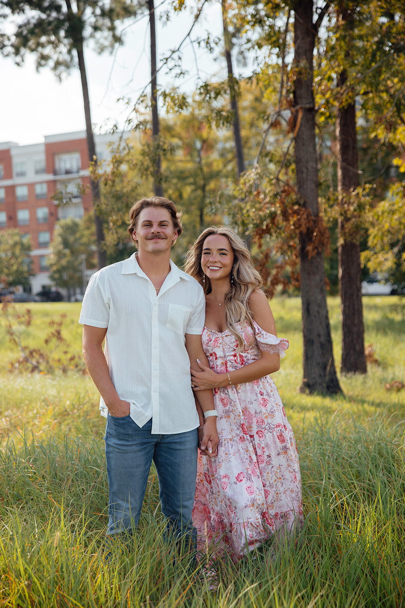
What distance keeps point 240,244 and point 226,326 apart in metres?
0.58

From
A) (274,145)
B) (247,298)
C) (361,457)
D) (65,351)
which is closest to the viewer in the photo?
(247,298)

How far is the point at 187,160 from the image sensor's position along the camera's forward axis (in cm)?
2106

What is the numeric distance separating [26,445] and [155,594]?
83.5 inches

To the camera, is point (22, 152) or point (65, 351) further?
point (22, 152)

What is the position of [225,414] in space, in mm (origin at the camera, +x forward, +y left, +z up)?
(2986, -144, -698)

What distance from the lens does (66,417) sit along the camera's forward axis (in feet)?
18.5

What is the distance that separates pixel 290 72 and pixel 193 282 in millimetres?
5028

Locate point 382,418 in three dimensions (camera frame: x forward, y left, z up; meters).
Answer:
(4.98, -1.90, -1.21)

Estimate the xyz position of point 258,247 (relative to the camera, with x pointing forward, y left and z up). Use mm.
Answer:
(6547, -775, 777)

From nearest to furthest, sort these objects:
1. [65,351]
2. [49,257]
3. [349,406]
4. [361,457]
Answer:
[361,457] → [349,406] → [65,351] → [49,257]

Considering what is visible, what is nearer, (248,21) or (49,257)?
(248,21)

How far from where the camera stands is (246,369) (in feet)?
9.59

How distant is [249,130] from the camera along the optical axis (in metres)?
20.5

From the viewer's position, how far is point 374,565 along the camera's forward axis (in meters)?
2.49

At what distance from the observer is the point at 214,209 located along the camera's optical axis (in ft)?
25.5

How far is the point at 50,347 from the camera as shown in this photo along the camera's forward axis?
14398 millimetres

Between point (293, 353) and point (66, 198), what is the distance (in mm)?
6594

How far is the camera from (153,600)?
7.40 ft

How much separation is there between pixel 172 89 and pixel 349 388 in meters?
5.35

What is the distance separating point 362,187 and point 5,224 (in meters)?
54.6

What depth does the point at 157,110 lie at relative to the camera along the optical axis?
9.41 metres

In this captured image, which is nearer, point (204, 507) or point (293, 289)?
point (204, 507)
